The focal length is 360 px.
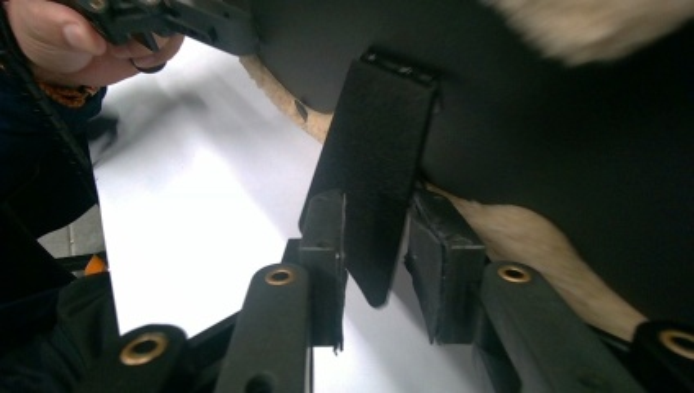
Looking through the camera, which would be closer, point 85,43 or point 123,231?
point 85,43

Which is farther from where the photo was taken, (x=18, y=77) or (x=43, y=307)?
(x=43, y=307)

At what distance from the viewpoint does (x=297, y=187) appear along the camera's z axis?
191 millimetres

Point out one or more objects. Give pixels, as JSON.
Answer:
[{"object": "backing", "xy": [532, 105]}]

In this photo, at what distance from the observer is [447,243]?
0.070 metres

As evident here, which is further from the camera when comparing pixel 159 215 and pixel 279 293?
pixel 159 215

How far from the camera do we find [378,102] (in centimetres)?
9.2

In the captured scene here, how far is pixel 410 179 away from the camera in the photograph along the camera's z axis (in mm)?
88

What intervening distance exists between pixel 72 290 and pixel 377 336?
0.971 feet

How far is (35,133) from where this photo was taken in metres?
0.271

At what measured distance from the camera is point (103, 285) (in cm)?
29.3

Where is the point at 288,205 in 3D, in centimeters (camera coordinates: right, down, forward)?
(-3.0, 0.5, 18.6)

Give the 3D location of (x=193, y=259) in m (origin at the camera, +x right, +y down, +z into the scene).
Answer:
(-0.081, 0.034, 0.188)

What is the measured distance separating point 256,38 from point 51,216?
1.106 feet

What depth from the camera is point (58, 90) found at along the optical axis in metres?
0.250

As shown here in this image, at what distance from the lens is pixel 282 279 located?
6.4 centimetres

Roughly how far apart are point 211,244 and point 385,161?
0.434 feet

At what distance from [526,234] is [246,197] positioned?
5.75 inches
